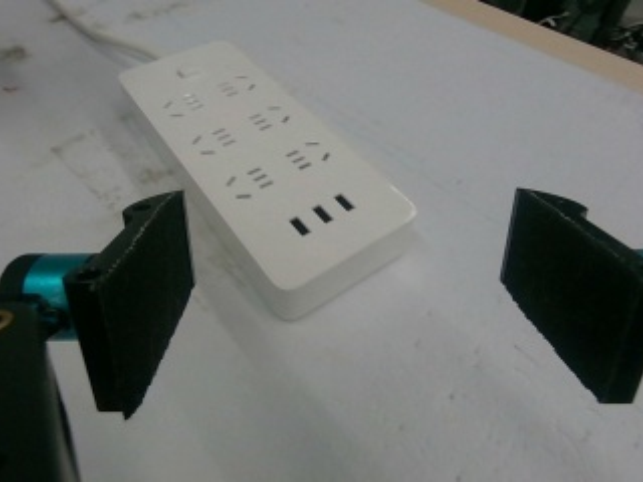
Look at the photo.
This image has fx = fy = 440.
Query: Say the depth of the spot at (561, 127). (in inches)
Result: about 12.5 inches
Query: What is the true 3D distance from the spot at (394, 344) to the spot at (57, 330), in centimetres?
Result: about 15.9 centimetres
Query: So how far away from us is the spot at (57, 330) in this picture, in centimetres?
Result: about 7.9 centimetres
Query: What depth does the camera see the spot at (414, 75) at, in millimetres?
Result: about 355 millimetres
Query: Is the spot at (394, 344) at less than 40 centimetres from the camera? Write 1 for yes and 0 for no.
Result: 1
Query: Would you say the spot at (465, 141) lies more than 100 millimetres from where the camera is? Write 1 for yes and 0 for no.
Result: 1
